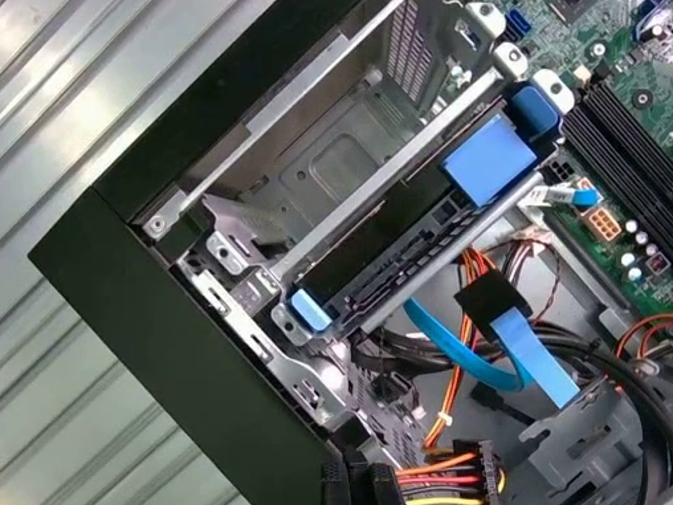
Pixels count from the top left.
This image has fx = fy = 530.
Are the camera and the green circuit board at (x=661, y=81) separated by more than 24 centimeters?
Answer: Yes.
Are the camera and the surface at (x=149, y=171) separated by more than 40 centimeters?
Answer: No.
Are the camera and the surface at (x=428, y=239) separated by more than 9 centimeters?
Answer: Yes.
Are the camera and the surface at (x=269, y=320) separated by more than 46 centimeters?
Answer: No.
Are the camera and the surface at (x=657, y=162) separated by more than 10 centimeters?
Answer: Yes.
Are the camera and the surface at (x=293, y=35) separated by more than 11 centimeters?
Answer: Yes.
